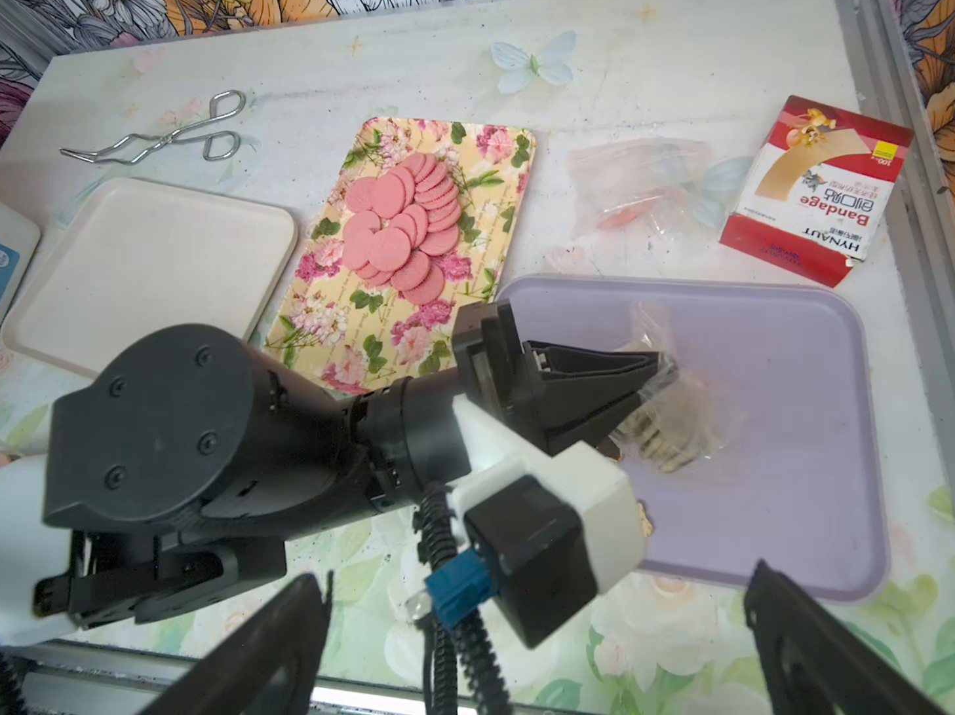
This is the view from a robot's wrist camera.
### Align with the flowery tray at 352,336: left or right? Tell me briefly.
I'd say left.

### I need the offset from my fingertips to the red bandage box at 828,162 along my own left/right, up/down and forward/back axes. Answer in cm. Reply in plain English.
24.1 centimeters to the right, 4.7 centimeters up and 33.5 centimeters forward, gripper frame.

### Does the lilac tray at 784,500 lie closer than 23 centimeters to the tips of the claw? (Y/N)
N.

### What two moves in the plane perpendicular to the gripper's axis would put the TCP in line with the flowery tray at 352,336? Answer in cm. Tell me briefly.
Move 18.3 centimeters to the left and 9.8 centimeters down.

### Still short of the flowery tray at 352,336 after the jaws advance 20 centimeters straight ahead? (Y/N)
Y.

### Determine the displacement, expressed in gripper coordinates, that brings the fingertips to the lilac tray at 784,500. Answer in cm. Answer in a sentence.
Go 18.0 centimeters to the right, 15.8 centimeters down and 18.2 centimeters forward.

